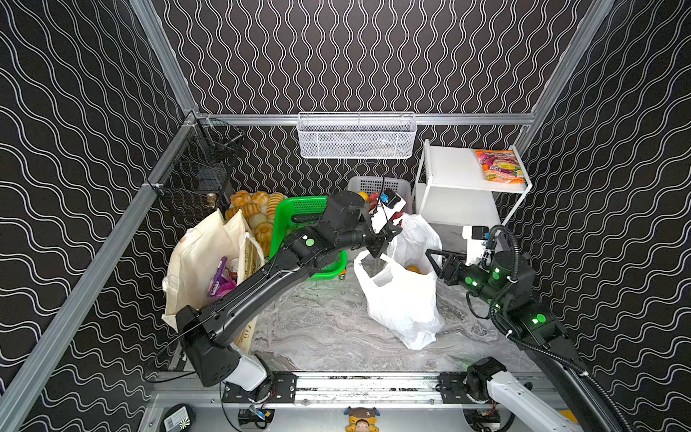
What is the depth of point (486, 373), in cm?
65.2
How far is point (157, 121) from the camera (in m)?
0.774
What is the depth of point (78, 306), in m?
0.509
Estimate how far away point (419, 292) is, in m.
0.661
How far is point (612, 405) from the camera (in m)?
0.408
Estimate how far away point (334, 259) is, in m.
0.520
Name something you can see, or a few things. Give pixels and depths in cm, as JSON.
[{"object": "orange candy bag", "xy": [498, 166], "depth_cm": 81.2}, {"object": "small toy figure", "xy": [361, 419], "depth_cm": 69.3}, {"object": "braided bread", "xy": [258, 207], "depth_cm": 116.4}, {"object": "black wire rack", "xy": [195, 176], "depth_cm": 94.1}]
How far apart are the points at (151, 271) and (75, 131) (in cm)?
38.4
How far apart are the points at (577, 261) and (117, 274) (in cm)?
119.1
